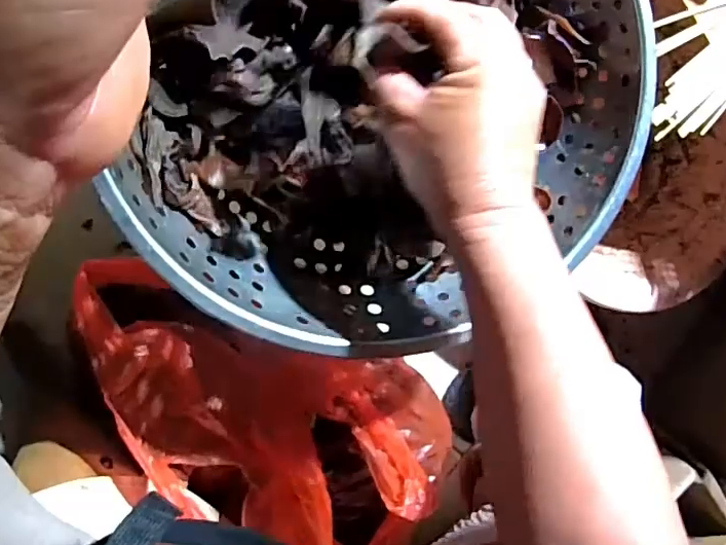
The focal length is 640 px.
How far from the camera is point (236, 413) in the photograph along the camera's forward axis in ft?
1.514

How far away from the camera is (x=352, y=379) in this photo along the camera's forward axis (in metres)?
0.477

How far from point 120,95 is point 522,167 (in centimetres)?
22.8

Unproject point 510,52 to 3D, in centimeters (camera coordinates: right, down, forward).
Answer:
(7.5, -10.9, 29.6)

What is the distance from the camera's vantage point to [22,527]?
11.35 inches

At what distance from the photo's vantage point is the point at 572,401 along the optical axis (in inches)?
10.40

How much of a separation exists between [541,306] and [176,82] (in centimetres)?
23.1

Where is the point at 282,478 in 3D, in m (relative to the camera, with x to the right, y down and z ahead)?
(-0.062, 0.163, 0.481)

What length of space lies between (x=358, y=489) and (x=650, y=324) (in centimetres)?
46.4

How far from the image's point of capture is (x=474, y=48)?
0.288m

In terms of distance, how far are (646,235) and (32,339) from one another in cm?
66.8

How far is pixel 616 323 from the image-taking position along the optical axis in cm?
77.8

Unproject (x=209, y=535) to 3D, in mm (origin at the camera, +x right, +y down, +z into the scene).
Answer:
(-103, 180, 400)

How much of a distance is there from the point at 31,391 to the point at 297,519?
0.289 meters

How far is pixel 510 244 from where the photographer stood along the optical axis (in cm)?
29.2

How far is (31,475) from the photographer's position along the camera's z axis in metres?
0.447

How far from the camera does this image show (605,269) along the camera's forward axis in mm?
624
